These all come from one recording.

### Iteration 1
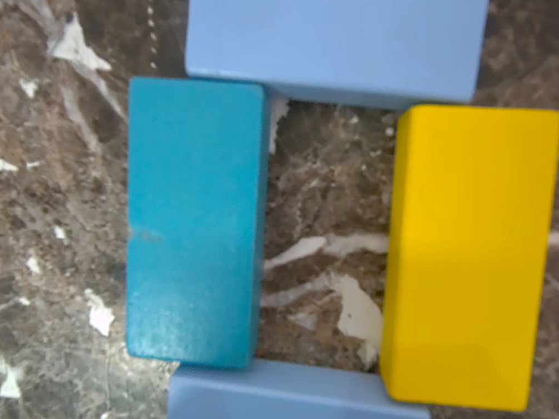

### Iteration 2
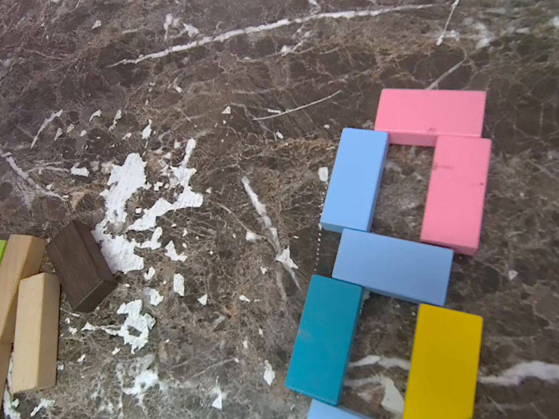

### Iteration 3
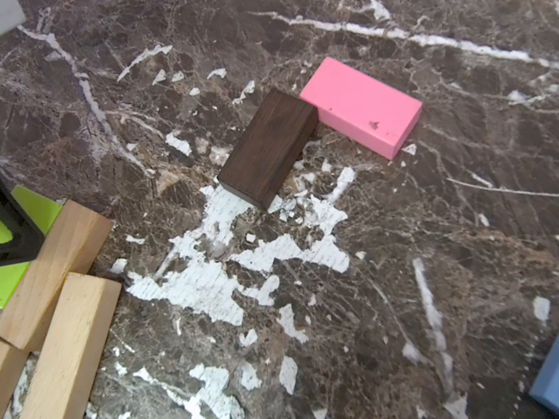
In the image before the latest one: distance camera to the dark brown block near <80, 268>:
0.264 m
